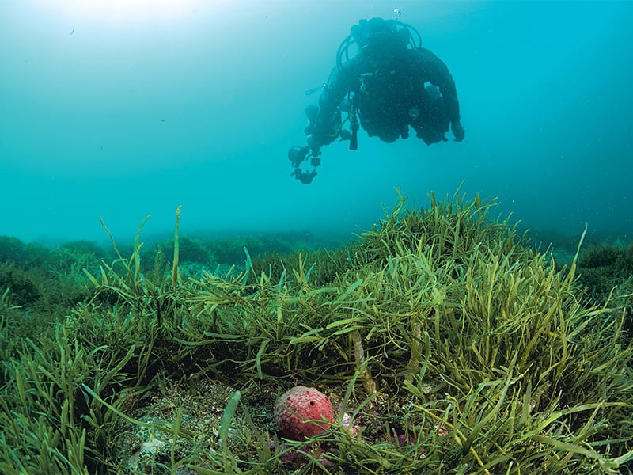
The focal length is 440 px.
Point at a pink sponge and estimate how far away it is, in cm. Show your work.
Location: (302, 412)
Endpoints: (274, 416), (332, 408)
Apparent span = √((332 - 274)² + (416 - 408)²) = 59 px
Actual span ≈ 7.9 cm
Depth = focal length · actual span / apparent span = 440 · 7.9 / 59 = 58.9 cm
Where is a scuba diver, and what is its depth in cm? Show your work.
Location: (380, 94)
Endpoints: (288, 151), (440, 59)
Apparent span = √((440 - 288)² + (151 - 59)²) = 178 px
Actual span ≈ 92.6 cm
Depth = focal length · actual span / apparent span = 440 · 92.6 / 178 = 228.9 cm
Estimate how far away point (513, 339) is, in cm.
63.3
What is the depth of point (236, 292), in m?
0.661
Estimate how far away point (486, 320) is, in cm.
63.7
